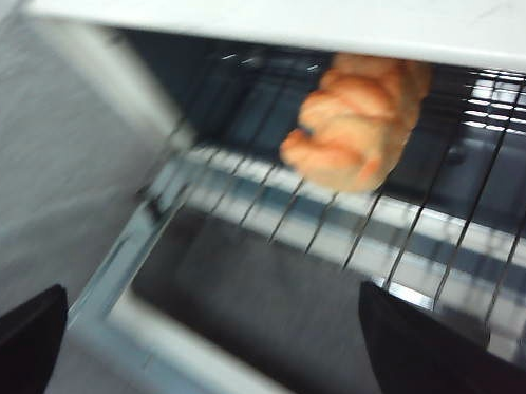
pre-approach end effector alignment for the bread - 7 cm to the right, then 1 cm up
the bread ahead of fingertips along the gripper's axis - 13 cm
